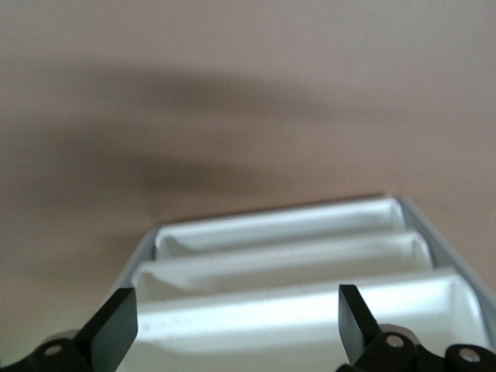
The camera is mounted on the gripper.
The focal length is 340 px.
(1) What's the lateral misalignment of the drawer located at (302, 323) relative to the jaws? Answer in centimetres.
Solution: 4.0 to the right
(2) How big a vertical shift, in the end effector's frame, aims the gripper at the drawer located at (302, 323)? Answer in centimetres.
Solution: 5.6 down
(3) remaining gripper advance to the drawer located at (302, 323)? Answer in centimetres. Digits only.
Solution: 7.0
